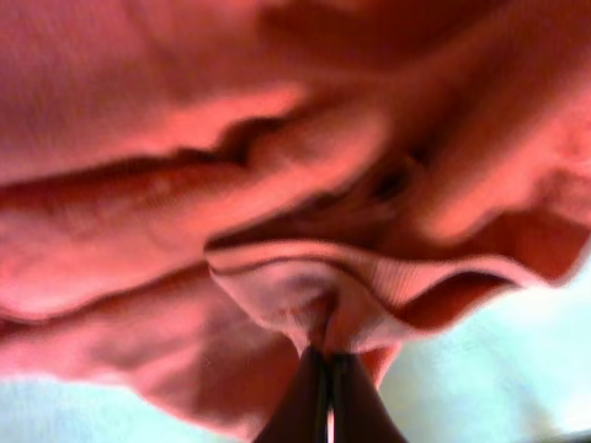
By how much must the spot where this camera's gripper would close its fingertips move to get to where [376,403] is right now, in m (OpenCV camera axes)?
(0.005, -0.004, -0.031)

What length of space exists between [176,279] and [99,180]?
0.046 m

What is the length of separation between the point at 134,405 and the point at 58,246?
111mm

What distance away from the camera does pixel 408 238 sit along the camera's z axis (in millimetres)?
130

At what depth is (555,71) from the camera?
0.108 metres

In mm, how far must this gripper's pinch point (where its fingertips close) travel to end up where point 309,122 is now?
68

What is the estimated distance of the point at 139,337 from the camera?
6.34 inches

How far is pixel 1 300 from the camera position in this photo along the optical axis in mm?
147

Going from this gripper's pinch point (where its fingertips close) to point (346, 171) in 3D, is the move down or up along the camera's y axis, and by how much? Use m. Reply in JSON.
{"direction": "up", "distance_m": 0.050}

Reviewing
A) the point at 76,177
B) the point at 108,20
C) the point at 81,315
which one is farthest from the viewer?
the point at 81,315

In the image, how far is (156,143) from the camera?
0.398 ft

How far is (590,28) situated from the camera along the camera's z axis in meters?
0.103

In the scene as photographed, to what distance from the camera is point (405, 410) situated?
0.810 ft

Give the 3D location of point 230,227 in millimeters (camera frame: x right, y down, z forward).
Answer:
(-21, 2, 136)

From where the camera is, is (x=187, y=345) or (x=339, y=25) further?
(x=187, y=345)

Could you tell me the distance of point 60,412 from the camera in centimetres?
20.4

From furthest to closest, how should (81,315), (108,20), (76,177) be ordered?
1. (81,315)
2. (76,177)
3. (108,20)

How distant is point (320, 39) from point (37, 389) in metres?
0.193

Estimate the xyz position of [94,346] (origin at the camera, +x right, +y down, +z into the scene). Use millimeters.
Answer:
(-76, 48, 160)

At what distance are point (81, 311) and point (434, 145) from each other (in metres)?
0.140

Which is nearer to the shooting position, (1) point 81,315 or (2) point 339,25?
(2) point 339,25

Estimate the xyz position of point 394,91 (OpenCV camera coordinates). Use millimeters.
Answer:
(29, -38, 115)

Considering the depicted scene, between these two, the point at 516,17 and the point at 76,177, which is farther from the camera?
the point at 76,177

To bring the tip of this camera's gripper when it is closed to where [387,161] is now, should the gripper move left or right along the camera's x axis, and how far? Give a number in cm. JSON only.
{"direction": "right", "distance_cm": 2.1}

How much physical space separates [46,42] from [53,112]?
0.058ft

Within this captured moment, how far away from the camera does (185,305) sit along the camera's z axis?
0.157m

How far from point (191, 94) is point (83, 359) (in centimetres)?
11.6
